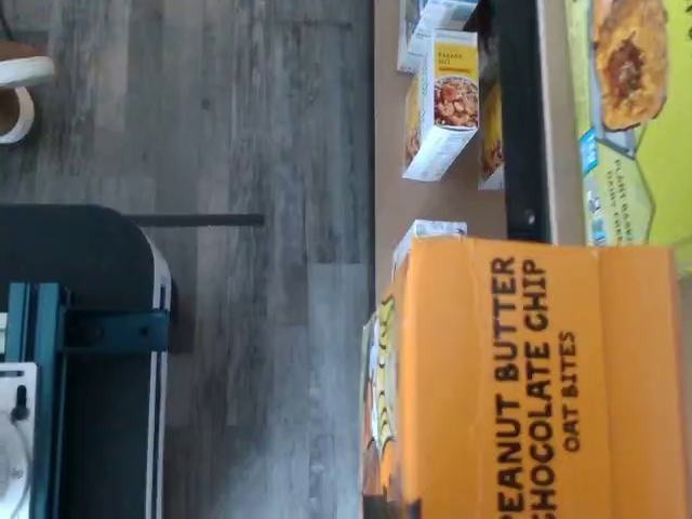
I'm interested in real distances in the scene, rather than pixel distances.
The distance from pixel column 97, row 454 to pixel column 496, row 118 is 0.673 meters.
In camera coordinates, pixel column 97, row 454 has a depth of 0.650 meters.
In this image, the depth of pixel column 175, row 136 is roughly 1.064 meters.
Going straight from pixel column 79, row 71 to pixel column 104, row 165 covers 0.169 meters.
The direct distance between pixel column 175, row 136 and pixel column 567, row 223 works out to 0.867 meters.
